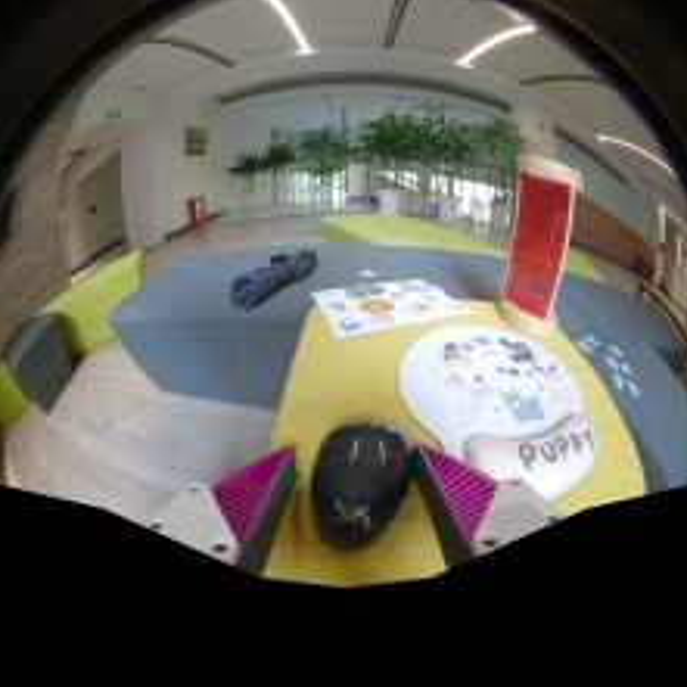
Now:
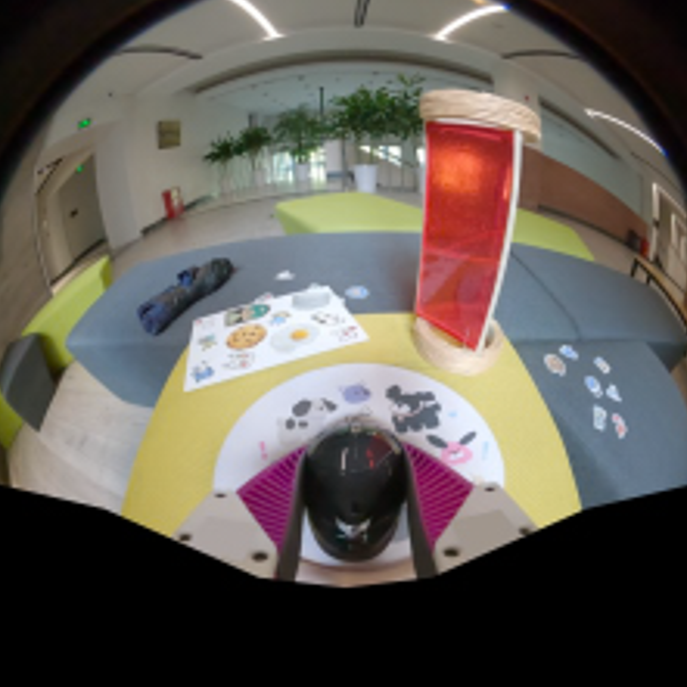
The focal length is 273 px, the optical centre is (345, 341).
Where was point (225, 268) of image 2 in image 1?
[312, 261]
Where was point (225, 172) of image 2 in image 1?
[248, 187]
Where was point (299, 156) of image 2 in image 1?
[322, 178]
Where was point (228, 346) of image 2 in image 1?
[363, 310]
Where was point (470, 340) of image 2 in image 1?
[541, 312]
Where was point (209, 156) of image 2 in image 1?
[234, 169]
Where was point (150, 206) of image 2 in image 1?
[174, 212]
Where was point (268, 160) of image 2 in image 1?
[290, 178]
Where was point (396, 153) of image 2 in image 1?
[415, 180]
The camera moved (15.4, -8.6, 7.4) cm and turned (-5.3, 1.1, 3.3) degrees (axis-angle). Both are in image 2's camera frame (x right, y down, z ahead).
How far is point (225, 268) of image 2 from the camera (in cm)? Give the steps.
Match in image 1: (312, 261)
Lens distortion: too large to triangulate
Estimated depth ~ 52.0 cm
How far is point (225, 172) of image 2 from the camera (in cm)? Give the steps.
Match in image 1: (248, 187)
Lens distortion: too large to triangulate
Estimated depth ~ 479.3 cm
